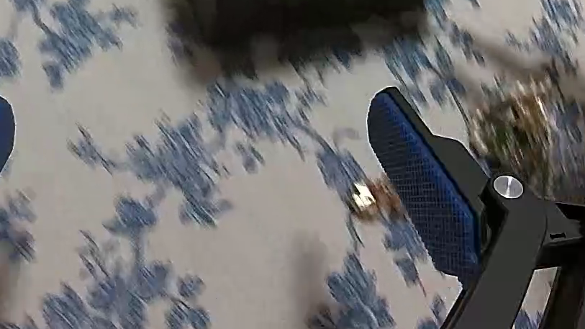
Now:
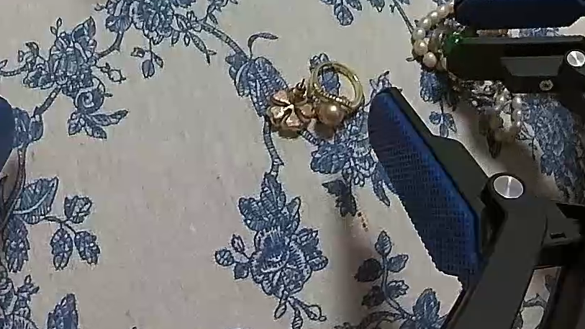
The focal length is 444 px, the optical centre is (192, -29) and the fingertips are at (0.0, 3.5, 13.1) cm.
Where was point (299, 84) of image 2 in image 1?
[378, 176]
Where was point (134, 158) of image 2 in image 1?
[239, 244]
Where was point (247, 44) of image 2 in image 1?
[333, 140]
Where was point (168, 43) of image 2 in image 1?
[267, 140]
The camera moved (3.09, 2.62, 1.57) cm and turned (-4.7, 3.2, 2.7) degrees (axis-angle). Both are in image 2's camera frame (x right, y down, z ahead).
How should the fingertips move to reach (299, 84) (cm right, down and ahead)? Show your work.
In image 1: (378, 176)
Lens distortion: too large to triangulate
Estimated depth ≈ 14.5 cm
Right of the camera ≈ 3.7 cm
Down from the camera ≈ 3.8 cm
From the fingertips = (right, down, depth) − fingertips = (3.7, 3.8, 14.5) − (0.0, 3.5, 13.1) = (3.7, 0.3, 1.4) cm
If I closed now, would that point be between the fingertips? maybe
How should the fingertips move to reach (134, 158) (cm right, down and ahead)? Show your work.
In image 1: (239, 244)
Lens distortion: too large to triangulate
Estimated depth ≈ 12.7 cm
Right of the camera ≈ -1.8 cm
Down from the camera ≈ 5.8 cm
From the fingertips = (right, down, depth) − fingertips = (-1.8, 5.8, 12.7) − (0.0, 3.5, 13.1) = (-1.8, 2.3, -0.4) cm
If I closed now, would that point be between the fingertips? no
